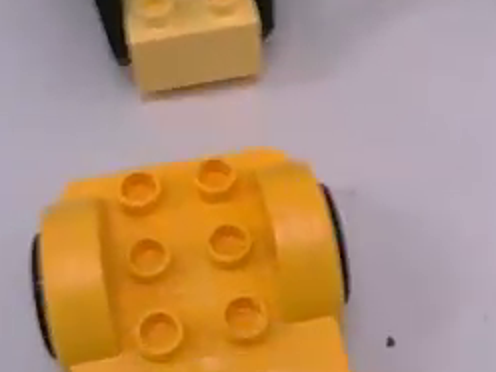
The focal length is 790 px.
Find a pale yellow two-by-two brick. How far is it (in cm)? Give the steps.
Location: (197, 57)
Opposite edges: (124, 22), (254, 0)
Span in the image = √((254 − 124)² + (22 − 0)²) = 132 px
Actual span ≈ 3.3 cm
Distance = focal length × actual span / span in the image = 790 × 3.3 / 132 = 19.8 cm
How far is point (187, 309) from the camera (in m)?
0.150
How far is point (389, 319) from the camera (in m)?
0.171
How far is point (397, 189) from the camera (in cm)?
18.9
